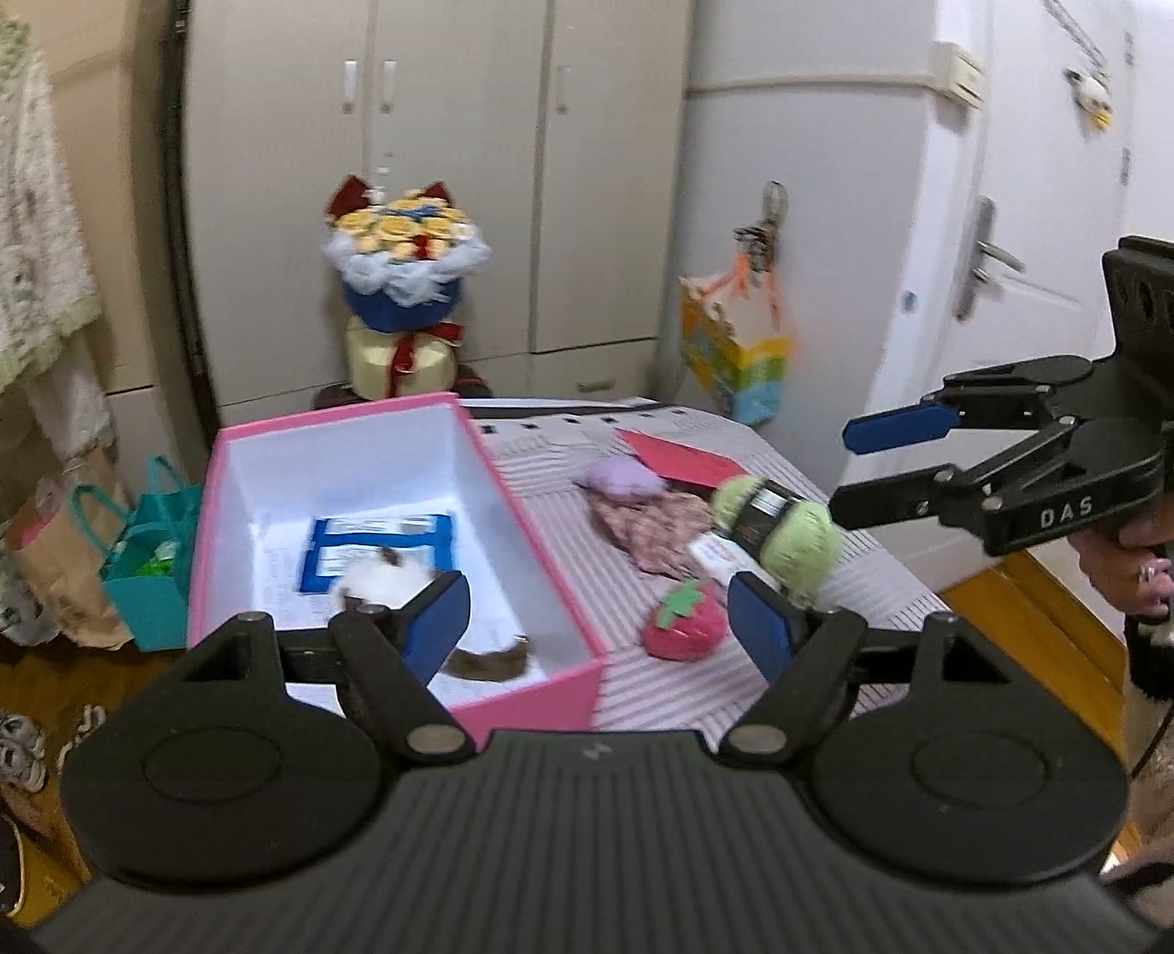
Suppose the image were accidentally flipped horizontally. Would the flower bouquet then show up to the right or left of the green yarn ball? right
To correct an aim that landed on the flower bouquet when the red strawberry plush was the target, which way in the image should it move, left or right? right
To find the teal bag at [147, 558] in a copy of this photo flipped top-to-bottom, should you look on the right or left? left
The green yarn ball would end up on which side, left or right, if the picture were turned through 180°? left
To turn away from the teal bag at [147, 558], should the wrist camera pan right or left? right
